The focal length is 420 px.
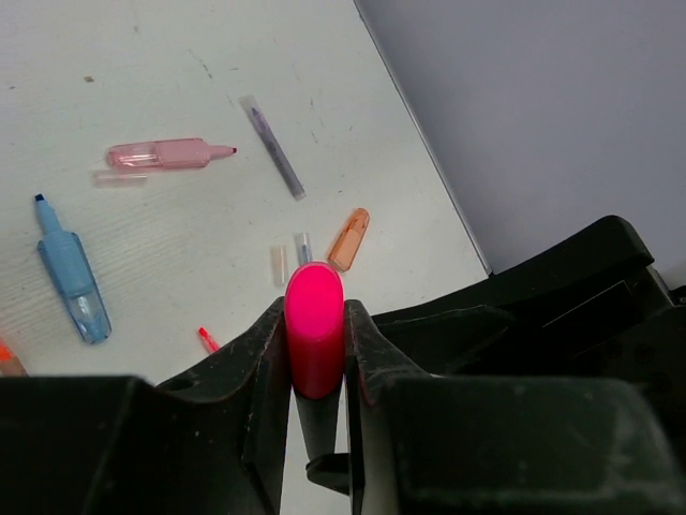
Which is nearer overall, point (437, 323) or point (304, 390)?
point (304, 390)

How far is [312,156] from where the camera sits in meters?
0.48

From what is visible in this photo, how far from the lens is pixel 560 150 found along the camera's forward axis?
0.56 meters

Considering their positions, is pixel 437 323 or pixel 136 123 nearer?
pixel 437 323

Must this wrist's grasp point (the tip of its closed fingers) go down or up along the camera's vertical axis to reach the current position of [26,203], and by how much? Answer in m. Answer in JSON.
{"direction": "up", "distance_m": 0.060}

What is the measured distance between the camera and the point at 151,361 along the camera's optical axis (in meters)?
0.34

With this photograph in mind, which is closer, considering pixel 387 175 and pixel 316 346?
pixel 316 346

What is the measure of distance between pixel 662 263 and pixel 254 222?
1.713 ft

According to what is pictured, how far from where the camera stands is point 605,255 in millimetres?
145

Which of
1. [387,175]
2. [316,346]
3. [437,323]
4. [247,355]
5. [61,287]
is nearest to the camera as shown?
[247,355]

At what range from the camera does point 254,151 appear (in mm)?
436

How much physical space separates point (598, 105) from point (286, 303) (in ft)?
1.81

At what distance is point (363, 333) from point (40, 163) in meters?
0.33

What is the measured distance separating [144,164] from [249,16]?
22.8 cm

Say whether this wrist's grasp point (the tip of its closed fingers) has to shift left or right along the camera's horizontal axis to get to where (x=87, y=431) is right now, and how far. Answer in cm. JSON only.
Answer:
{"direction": "left", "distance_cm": 1.6}

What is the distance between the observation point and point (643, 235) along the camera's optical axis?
0.54 m

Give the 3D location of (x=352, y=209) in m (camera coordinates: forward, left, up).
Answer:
(0.502, -0.020, 0.062)

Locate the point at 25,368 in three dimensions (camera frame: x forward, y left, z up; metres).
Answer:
(0.287, 0.214, -0.074)

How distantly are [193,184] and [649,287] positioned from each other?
13.84 inches

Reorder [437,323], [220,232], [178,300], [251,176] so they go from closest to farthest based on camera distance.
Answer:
[437,323], [178,300], [220,232], [251,176]

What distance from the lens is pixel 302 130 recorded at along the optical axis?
480 millimetres

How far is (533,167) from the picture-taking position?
588mm

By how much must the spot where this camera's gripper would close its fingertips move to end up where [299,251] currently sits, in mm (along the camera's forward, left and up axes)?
(296, 32, 27)

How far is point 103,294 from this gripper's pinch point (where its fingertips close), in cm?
24.8

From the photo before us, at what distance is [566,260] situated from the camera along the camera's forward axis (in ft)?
0.50

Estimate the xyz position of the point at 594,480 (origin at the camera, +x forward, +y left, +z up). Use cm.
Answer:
(2.9, -1.8, -1.5)

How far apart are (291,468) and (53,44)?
41.8 centimetres
